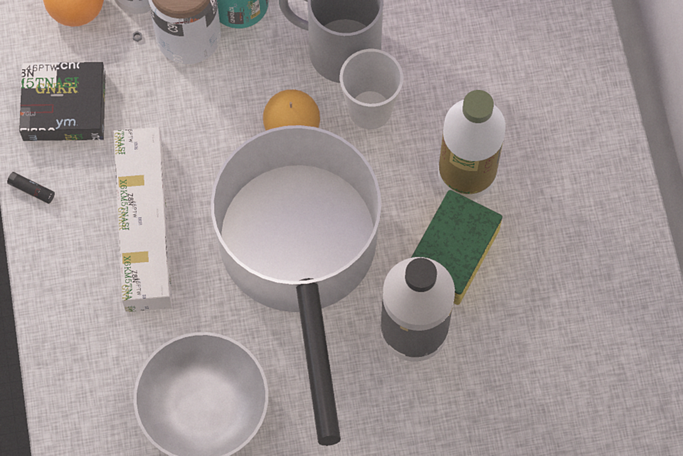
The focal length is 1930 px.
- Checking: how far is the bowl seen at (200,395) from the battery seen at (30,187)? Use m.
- About 0.29 metres.
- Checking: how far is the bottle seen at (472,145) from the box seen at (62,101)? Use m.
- About 0.44 metres.
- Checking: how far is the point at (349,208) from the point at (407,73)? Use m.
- About 0.17 metres.
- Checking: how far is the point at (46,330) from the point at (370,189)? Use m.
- About 0.36 metres.
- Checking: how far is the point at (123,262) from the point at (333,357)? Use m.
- About 0.23 metres.
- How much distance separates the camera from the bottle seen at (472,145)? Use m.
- About 1.91 metres.
